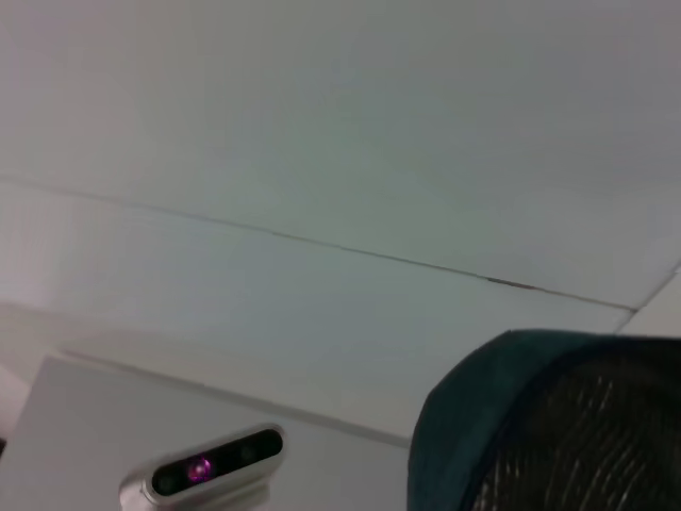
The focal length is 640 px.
<question>For pixel <535, 200> and pixel <374, 494>, which is farther from the camera?</question>
<answer>pixel <374, 494></answer>
<question>Is the camera closer to pixel <118, 141> than to pixel <228, 269>?</question>
<answer>yes</answer>
<question>how far between pixel <535, 200> and pixel <642, 27>
Report lengths in inches. Round it. Digits only.</question>
<answer>6</answer>
<question>Judging from the image, how far is pixel <118, 141> from pixel <228, 269> (inches)? Round it. Digits only.</question>
<answer>8</answer>
<question>depth of pixel <365, 248>
Report lengths in inches. Round it. Digits only.</question>
<answer>24</answer>
<question>Tell me the depth offset from pixel <642, 27> to pixel <338, 311>. Report lengths in inches. Round it. Digits only.</question>
<answer>16</answer>
<question>how far pixel <338, 311> from pixel <365, 248>
Report lengths in inches. Round it. Digits only.</question>
<answer>6</answer>
